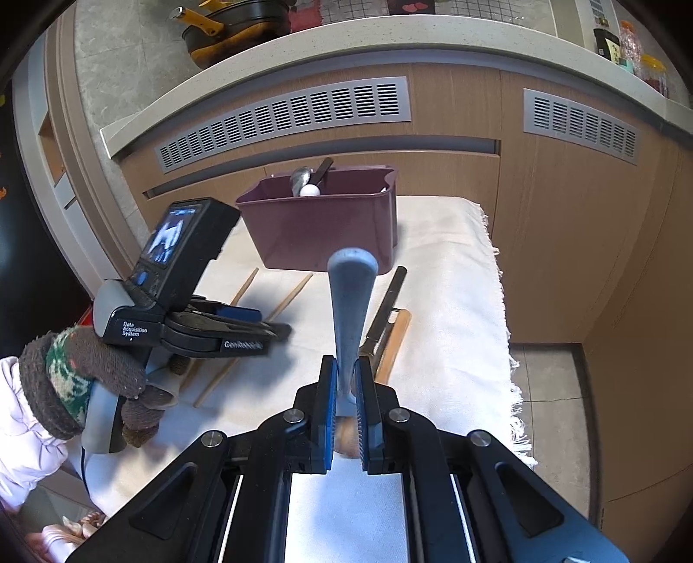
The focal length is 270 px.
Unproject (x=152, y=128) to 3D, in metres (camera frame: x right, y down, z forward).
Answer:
(-0.458, -0.394, 0.416)

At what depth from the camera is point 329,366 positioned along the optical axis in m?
0.113

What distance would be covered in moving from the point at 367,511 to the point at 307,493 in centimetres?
4.6

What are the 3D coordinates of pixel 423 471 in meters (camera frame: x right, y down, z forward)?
(0.020, 0.046, 0.055)

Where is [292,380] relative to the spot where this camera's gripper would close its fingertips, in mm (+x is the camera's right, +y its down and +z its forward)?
(-48, 41, 98)

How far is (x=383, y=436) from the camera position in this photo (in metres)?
0.076

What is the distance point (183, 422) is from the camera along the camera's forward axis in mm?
204

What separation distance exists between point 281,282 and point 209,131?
0.391m

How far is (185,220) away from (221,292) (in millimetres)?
202

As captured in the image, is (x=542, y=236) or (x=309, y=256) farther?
(x=542, y=236)

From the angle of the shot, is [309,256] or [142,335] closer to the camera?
[142,335]

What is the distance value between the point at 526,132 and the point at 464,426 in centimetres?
44.0

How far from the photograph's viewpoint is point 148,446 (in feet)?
0.596

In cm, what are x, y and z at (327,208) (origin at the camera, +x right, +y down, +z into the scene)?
(-1.8, -8.7, 26.2)

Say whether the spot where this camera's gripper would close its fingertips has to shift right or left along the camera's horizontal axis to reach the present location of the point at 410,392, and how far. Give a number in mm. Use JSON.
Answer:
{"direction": "right", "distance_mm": 51}

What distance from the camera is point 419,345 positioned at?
22.8 centimetres

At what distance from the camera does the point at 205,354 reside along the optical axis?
145mm

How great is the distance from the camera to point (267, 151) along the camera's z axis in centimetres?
45.1

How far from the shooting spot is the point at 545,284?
491mm

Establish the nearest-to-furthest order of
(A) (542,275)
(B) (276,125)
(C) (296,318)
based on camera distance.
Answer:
(C) (296,318) < (B) (276,125) < (A) (542,275)

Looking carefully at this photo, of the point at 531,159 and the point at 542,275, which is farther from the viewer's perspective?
the point at 542,275

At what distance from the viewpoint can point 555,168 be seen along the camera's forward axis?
31.9 centimetres

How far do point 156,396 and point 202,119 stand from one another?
529mm

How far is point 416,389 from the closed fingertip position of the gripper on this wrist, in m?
0.098

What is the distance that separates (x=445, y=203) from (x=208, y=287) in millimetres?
392

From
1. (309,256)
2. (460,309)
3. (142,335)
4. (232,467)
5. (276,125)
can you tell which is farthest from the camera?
(276,125)

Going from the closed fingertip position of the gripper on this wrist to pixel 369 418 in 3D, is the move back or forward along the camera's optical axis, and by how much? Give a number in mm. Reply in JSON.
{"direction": "back", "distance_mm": 46}
